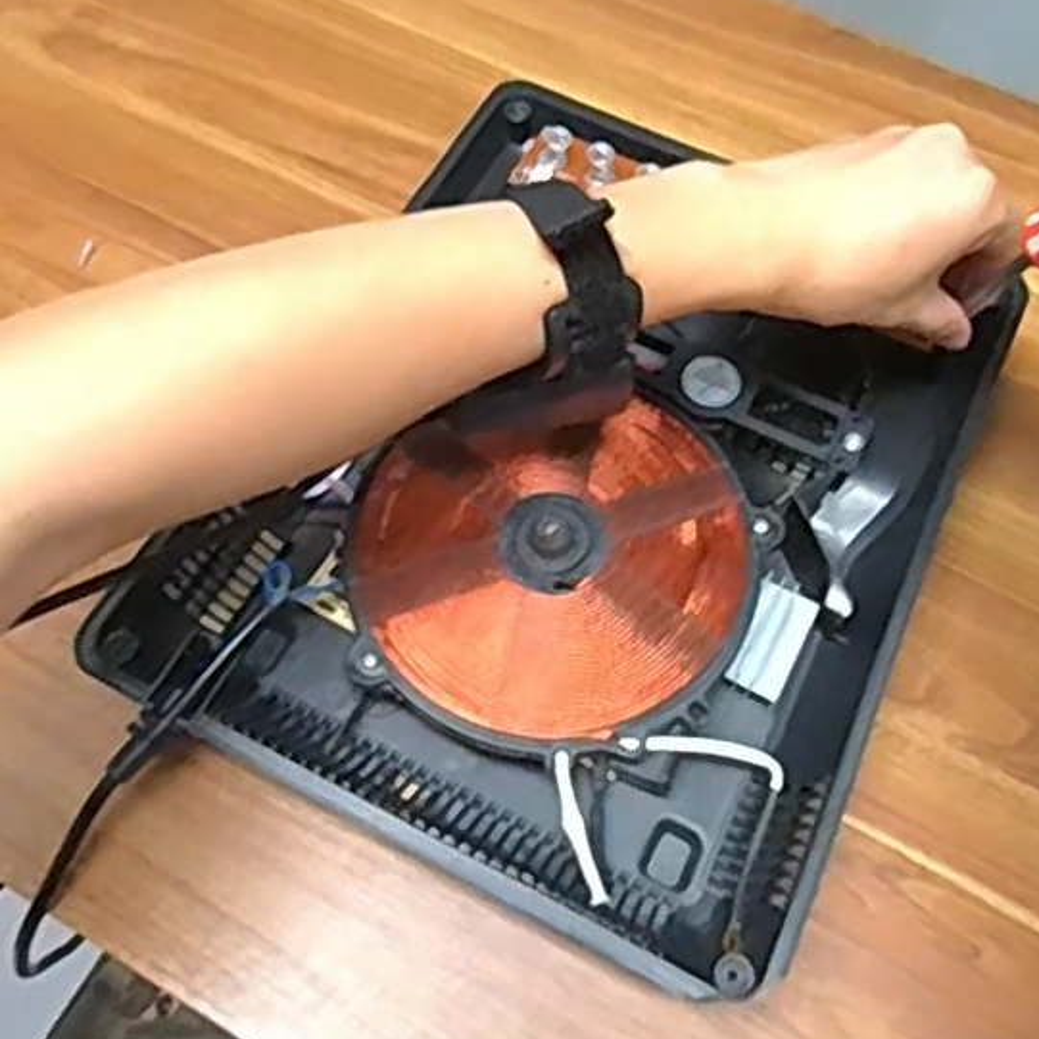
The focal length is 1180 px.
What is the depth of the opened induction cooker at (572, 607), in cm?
49.3
